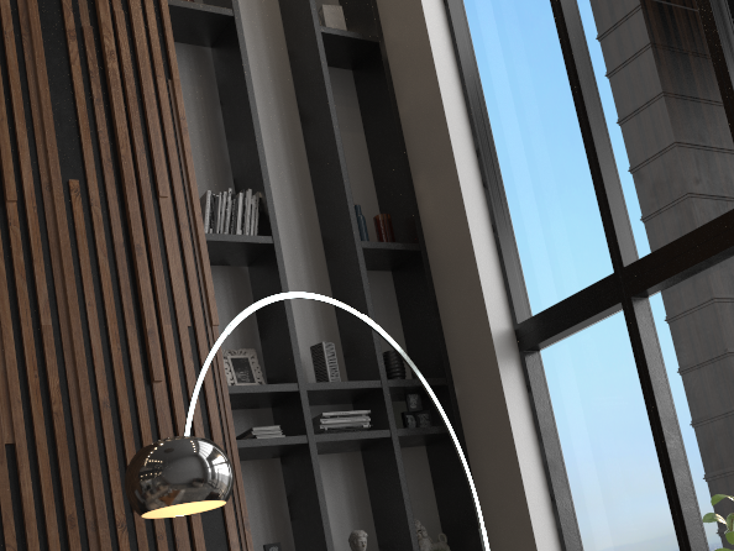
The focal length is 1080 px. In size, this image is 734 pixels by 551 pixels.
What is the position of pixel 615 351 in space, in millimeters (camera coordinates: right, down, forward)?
(1265, 383, 5419)

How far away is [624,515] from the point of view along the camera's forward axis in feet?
17.4

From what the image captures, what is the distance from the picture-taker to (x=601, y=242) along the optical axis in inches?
218

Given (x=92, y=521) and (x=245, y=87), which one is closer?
(x=92, y=521)

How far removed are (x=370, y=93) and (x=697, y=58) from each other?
237cm

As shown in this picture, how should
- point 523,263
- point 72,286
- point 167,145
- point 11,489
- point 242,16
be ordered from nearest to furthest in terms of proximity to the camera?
point 11,489 → point 72,286 → point 167,145 → point 523,263 → point 242,16

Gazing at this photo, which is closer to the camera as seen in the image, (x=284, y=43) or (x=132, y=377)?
(x=132, y=377)

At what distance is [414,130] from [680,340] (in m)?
2.22

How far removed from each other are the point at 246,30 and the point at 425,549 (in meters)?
3.26

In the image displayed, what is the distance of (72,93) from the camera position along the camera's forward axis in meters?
5.43

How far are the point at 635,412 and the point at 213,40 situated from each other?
3223 mm

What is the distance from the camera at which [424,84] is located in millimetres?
6458

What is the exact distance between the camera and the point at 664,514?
5095 mm

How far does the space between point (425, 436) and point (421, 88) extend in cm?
204

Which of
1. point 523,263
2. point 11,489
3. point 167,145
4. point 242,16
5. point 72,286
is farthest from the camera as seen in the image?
point 242,16

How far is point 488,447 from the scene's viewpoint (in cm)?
585

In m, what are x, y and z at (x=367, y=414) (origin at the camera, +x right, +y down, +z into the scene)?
(0.00, 0.76, 5.87)

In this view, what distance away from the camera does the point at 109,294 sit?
5.11 metres

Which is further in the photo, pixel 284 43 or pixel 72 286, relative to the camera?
pixel 284 43

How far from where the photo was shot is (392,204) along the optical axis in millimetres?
6645

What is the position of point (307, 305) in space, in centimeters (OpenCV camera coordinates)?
(-34, 18, 624)

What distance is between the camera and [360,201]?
6716 mm

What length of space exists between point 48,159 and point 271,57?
6.43 ft
